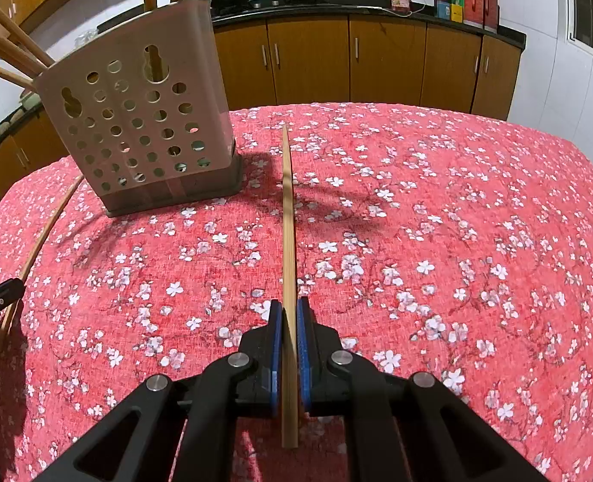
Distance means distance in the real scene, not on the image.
**Question:** dist the spot at pixel (131, 146) to the spot at pixel (98, 294)?
**Answer:** It's about 104 millimeters.

**Question:** depth of the spot at pixel (144, 247)
**Answer:** Around 164 millimeters.

**Question:** Which sits in front relative to the camera, the spot at pixel (157, 368) or the spot at pixel (98, 294)?
**Answer:** Going with the spot at pixel (157, 368).

**Question:** Let me know the depth of the spot at pixel (317, 225).
**Answer:** Close to 166 millimeters.

**Question:** Need depth of the spot at pixel (473, 394) from the camera.
**Answer:** Looks like 89 millimeters.

